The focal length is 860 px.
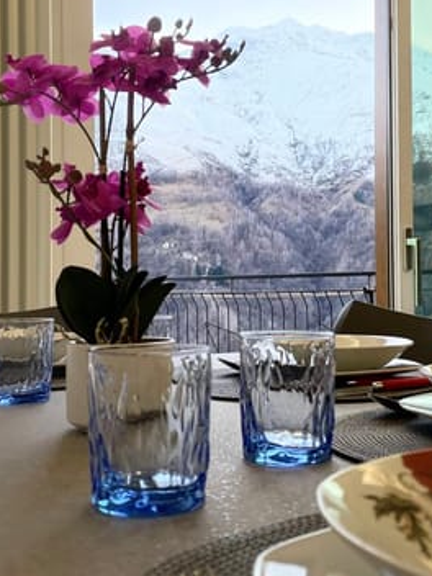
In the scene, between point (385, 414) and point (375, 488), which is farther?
point (385, 414)

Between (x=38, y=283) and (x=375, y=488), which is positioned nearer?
(x=375, y=488)

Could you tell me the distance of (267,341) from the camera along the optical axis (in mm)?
776

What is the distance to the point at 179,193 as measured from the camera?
169 inches

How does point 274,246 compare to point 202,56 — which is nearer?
point 202,56

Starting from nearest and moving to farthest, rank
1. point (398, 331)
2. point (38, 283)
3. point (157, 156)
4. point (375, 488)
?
point (375, 488) → point (398, 331) → point (38, 283) → point (157, 156)

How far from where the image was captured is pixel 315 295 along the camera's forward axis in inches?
219

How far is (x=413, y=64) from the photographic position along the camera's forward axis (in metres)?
3.57

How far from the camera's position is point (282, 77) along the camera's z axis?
4521mm

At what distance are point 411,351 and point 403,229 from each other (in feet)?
6.16

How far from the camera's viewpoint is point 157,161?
4225mm

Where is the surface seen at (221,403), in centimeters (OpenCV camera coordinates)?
(1, 15, 109)

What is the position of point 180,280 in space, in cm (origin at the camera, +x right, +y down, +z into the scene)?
(-19, -4, 479)

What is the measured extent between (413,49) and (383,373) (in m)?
2.72

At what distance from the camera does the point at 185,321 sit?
205 inches

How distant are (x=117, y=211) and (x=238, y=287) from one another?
4.44 m

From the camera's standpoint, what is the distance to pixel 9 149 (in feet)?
8.82

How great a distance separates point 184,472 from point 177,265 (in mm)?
3995

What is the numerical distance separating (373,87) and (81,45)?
139 centimetres

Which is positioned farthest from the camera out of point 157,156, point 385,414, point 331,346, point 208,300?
point 208,300

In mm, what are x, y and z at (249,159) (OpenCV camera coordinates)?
(175, -668, 4448)

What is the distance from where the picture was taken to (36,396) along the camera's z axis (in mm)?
1122

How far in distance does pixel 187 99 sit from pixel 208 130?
187mm
